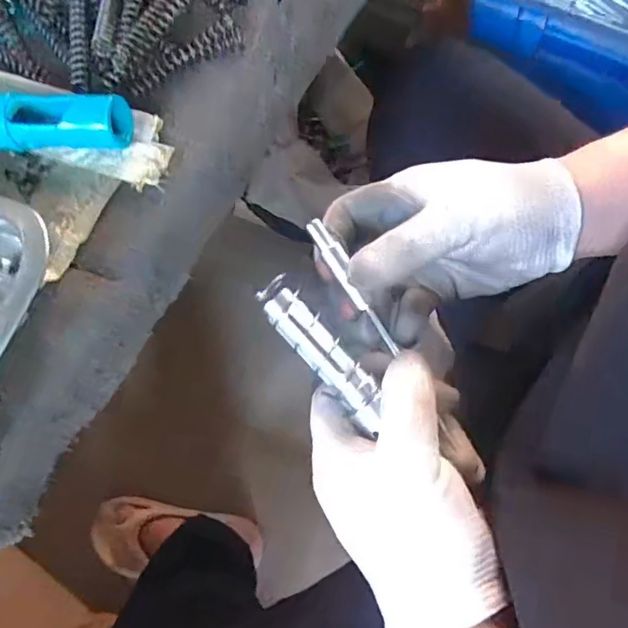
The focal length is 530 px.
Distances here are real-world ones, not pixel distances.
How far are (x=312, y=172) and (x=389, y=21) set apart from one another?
12.15 inches

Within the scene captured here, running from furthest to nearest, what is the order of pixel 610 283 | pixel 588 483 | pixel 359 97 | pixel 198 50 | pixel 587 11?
pixel 359 97 > pixel 587 11 > pixel 198 50 > pixel 610 283 > pixel 588 483

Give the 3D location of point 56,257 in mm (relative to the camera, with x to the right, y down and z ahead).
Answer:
(-143, -31, 294)

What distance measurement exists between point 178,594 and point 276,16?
18.96 inches

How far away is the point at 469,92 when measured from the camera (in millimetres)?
955

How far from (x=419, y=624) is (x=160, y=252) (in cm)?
22.4

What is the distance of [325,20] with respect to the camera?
0.338 meters

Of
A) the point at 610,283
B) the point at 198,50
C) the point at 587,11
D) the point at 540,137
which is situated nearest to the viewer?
the point at 610,283

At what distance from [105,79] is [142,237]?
101 millimetres

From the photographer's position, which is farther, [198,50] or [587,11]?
[587,11]

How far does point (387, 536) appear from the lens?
223 millimetres

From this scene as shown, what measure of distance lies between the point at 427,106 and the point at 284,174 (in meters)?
0.352

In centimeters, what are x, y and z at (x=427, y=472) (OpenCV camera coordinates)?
(4.7, 6.6, 21.8)

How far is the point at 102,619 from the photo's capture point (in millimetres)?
666

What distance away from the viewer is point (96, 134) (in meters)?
0.300

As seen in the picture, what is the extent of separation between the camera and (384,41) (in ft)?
2.967

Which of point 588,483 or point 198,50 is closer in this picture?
point 588,483

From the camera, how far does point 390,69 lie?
94.6 centimetres

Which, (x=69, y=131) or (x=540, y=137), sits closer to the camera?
(x=69, y=131)

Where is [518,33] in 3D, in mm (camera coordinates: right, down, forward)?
(213, -292, 548)

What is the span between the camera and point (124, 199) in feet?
0.994

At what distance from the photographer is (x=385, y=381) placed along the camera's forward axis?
0.243 m

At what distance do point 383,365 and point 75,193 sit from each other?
20.5cm
